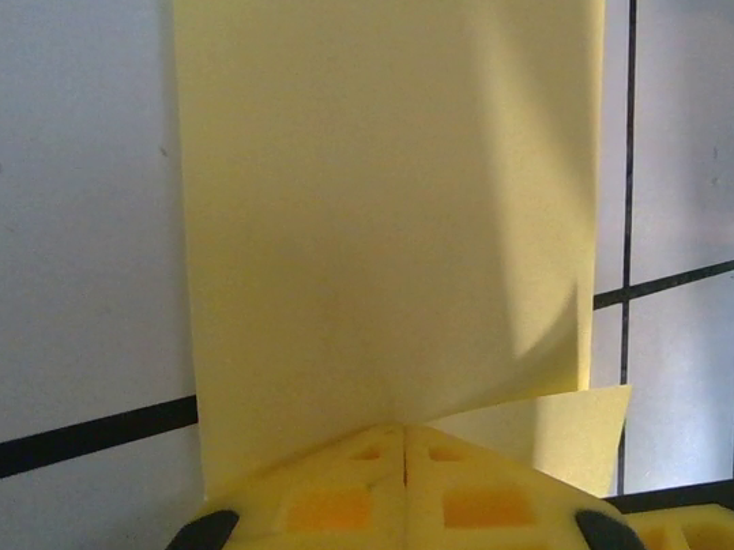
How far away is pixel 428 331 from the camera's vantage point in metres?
0.099

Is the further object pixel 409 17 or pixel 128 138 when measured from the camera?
pixel 409 17

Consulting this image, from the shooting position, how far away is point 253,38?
7.3cm

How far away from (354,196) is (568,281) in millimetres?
67

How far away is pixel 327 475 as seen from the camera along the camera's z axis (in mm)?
74

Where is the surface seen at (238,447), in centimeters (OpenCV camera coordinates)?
(-1.8, 2.4, 7.8)

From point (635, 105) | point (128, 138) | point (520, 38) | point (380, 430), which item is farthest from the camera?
point (635, 105)

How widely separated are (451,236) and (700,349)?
0.136 meters

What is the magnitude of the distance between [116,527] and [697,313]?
0.184m

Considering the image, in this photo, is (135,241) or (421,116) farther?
(421,116)

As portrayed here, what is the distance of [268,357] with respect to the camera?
79 mm

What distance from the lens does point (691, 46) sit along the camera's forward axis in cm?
16.0

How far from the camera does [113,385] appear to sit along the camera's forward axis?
0.067m

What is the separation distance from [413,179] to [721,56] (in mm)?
151

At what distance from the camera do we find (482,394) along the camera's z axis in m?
0.111

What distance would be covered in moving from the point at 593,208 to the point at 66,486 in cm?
12.1

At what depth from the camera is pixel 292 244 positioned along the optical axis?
80mm

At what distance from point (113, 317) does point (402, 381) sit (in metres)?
0.050

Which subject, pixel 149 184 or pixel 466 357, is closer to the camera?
pixel 149 184

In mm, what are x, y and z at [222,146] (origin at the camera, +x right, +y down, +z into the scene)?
(-19, -17, 72)

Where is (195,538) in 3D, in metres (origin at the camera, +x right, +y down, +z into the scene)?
(-0.019, 0.029, 0.061)

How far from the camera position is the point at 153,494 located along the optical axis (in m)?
0.071

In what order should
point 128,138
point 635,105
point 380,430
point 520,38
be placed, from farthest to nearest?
point 635,105 > point 520,38 > point 380,430 > point 128,138
